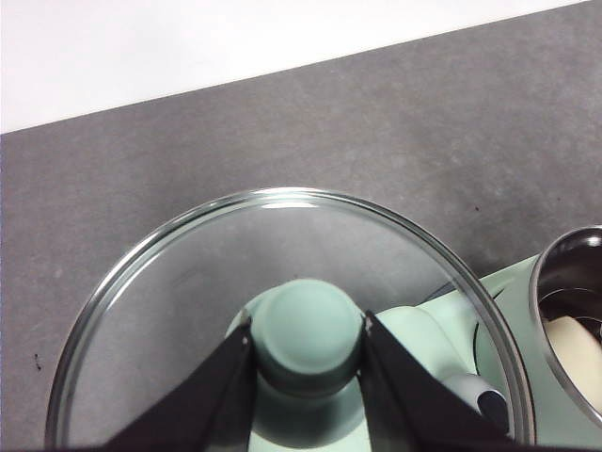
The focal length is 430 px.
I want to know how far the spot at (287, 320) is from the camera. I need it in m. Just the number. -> 0.106
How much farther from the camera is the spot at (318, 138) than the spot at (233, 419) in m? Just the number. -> 0.427
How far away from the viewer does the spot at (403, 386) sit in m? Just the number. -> 0.082
